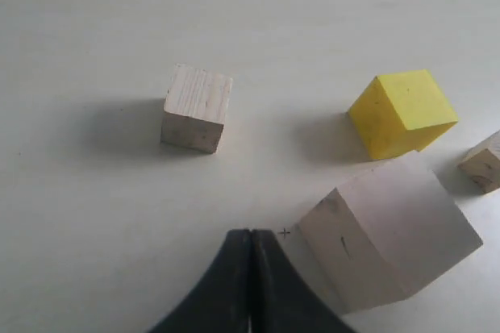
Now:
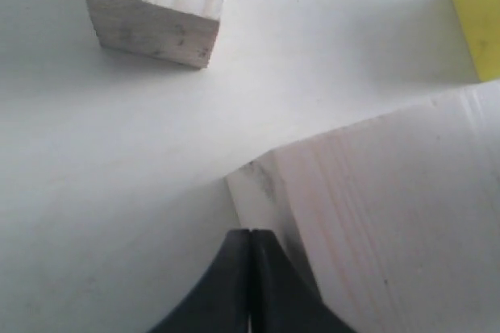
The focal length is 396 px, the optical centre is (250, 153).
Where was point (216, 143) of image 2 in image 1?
[221, 191]
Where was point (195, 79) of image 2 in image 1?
[209, 159]
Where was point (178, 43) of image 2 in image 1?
[202, 138]
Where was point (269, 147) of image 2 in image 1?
[251, 194]
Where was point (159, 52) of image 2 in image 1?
[191, 144]
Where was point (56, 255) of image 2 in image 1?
[135, 248]
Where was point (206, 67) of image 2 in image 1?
[215, 152]
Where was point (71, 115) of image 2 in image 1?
[144, 176]
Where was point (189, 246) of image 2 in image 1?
[207, 246]
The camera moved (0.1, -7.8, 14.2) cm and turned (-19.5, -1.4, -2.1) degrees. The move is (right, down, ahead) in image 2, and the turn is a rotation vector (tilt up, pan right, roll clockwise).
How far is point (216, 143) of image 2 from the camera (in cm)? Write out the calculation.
Match in image 1: (221, 191)
Lens distortion: small
Corrected for the turn = (221, 191) rotated by (19.5, 1.4, 2.1) degrees = (231, 53)
Parallax in y = 53 - 143 = -90 px
Pixels from centre = 53 - 153 = -100 px
Depth = (focal length * move down - pixels from centre * move ahead) / parallax = (396 * (-7.8) - (-100) * 14.2) / (-90) = (-3088.8 - (-1420)) / (-90) = -1668.8 / (-90) = 18.5 cm
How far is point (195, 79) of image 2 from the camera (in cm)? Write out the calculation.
Match in image 1: (209, 159)
Lens distortion: small
Corrected for the turn = (209, 159) rotated by (19.5, 1.4, 2.1) degrees = (219, 18)
Parallax in y = 18 - 79 = -61 px
Pixels from centre = 18 - 153 = -135 px
Depth = (focal length * move down - pixels from centre * move ahead) / parallax = (396 * (-7.8) - (-135) * 14.2) / (-61) = (-3088.8 - (-1917)) / (-61) = -1171.8 / (-61) = 19.2 cm
